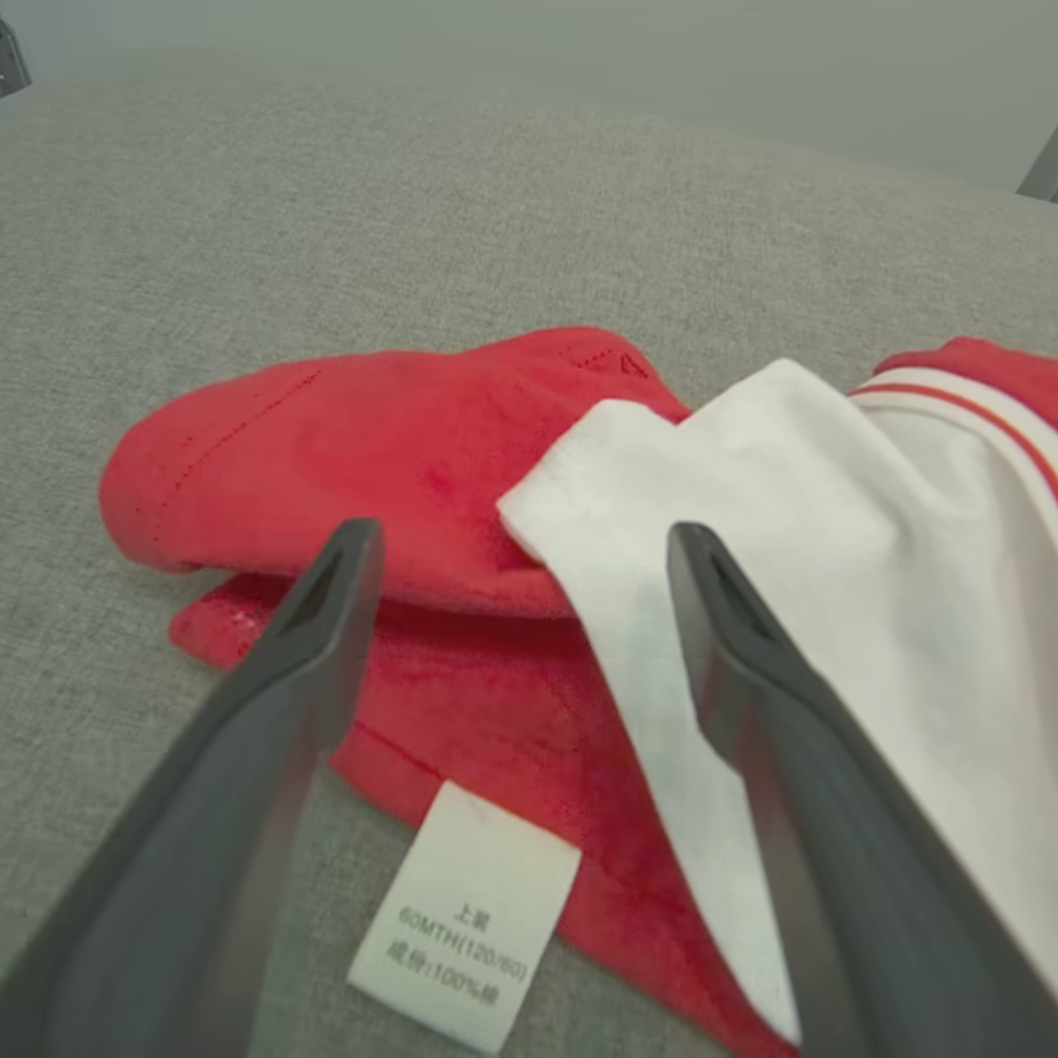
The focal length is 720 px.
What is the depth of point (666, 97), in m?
0.602
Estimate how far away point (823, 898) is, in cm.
6.0
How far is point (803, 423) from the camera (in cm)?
14.2
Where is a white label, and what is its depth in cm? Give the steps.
Pixel: (463, 914)
Opposite edges: (394, 881), (543, 955)
Apparent size = sqrt((543 - 394)^2 + (955 - 881)^2) = 166 px
Real size: about 2.7 cm
Depth = focal length * real size / apparent size = 720 * 2.7 / 166 = 11.7 cm
